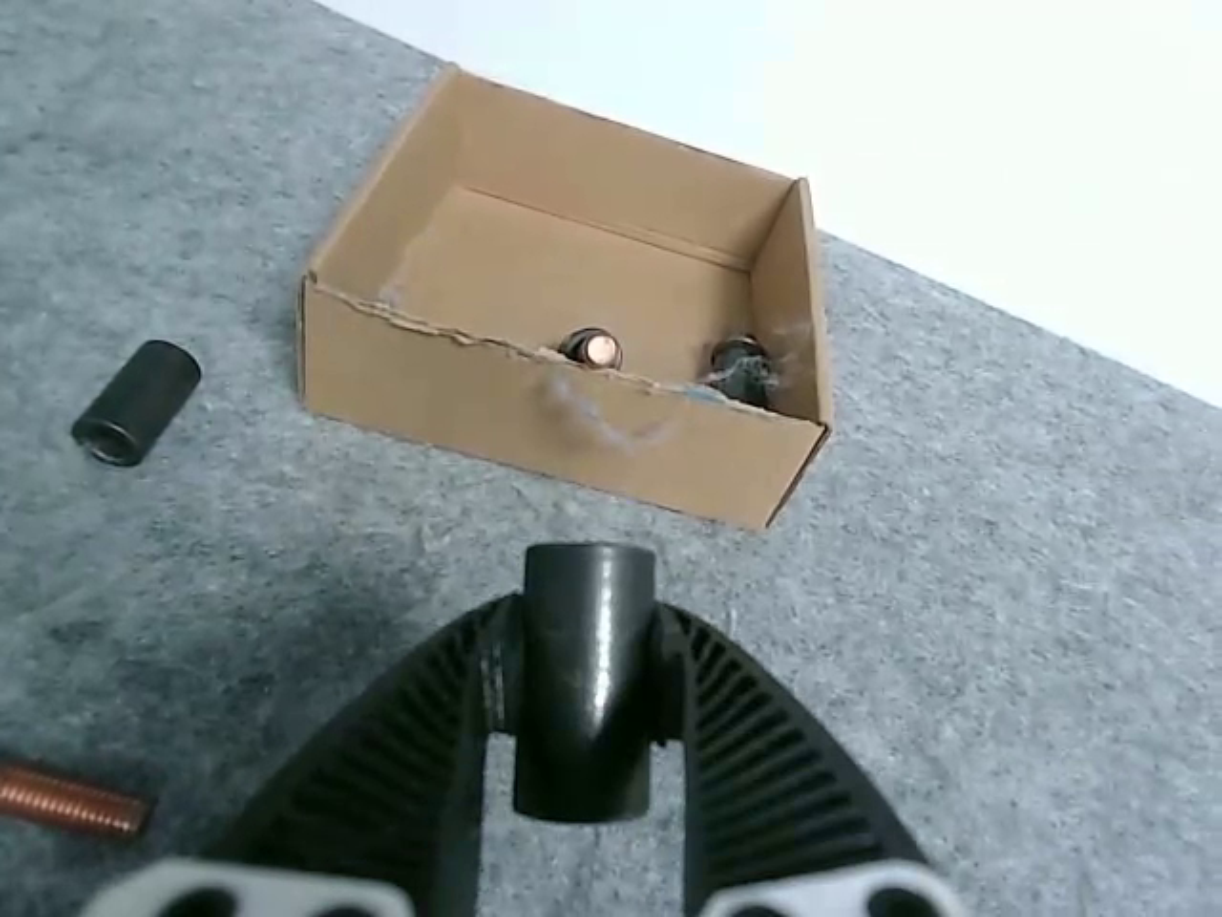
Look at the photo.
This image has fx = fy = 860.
> Width of the black sleeve @ [581, 673] please. Give it in cm. Reply in plain English.
In reality, the black sleeve @ [581, 673] is 2.2 cm wide.
> What is the distance between the black sleeve @ [581, 673] and the box @ [478, 390], measured point to point? Give it in cm. Reply in plain English.
In the real scene, the black sleeve @ [581, 673] and the box @ [478, 390] are separated by 14.0 cm, point to point.
> Find the distance between the black sleeve @ [581, 673] and the camera. Give it in cm. Reply in plain English.
As far as I can tell, the black sleeve @ [581, 673] is 11.7 cm from the camera.
> Guess how far the box @ [478, 390] is from the lens. Give it in cm. Reply in plain English.
The camera sees the box @ [478, 390] at a depth of 24.3 cm.
